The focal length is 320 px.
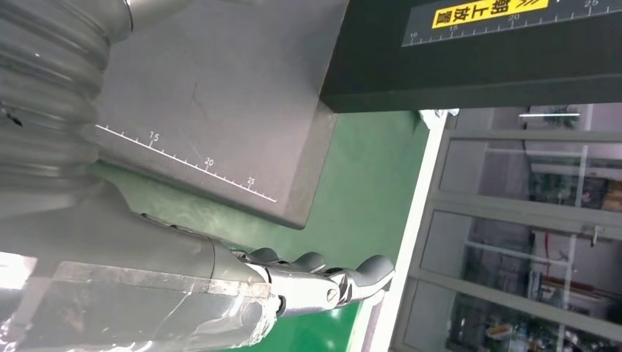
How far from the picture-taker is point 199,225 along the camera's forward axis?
291mm

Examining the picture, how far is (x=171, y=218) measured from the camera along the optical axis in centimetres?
27.1
